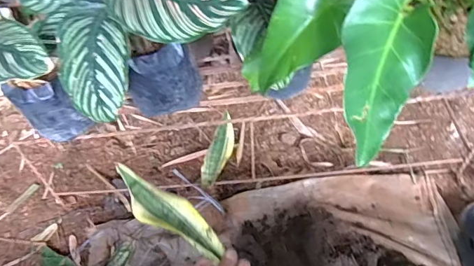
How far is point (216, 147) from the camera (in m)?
0.99
